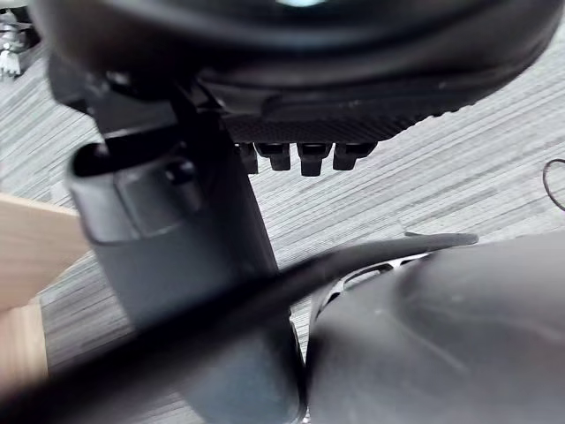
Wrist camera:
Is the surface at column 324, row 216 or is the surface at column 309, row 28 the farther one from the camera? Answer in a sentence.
Checking the surface at column 324, row 216 against the surface at column 309, row 28, the farther from the camera turns out to be the surface at column 324, row 216.
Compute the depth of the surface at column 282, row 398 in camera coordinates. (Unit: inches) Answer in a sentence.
The camera sees the surface at column 282, row 398 at a depth of 2.8 inches.
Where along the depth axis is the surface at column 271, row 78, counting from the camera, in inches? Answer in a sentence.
From the lens, the surface at column 271, row 78 is about 1.9 inches away.
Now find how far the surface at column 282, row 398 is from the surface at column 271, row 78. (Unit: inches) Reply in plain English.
Straight-line distance, the surface at column 271, row 78 to the surface at column 282, row 398: 3.0 inches.
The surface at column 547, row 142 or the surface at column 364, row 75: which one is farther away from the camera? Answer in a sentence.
In terms of distance to the camera, between the surface at column 547, row 142 and the surface at column 364, row 75 the larger belongs to the surface at column 547, row 142.
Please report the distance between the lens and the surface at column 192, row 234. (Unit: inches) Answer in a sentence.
Relative to the camera, the surface at column 192, row 234 sits at a depth of 1.9 inches.
